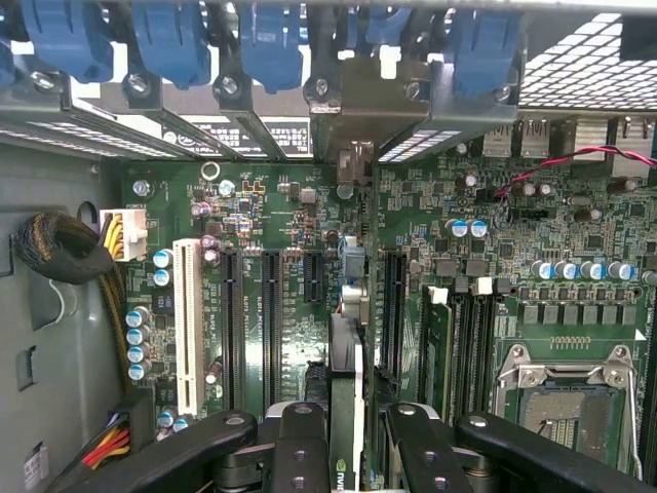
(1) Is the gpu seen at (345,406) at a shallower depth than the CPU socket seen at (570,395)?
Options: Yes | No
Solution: Yes
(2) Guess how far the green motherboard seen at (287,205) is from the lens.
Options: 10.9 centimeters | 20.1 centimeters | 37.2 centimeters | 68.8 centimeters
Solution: 20.1 centimeters
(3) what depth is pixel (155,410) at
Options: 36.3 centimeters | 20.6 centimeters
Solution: 20.6 centimeters
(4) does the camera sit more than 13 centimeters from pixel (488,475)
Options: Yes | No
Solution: No
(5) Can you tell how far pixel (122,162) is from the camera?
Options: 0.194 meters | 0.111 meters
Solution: 0.194 meters
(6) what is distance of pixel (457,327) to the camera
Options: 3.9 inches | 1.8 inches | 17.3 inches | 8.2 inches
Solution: 8.2 inches
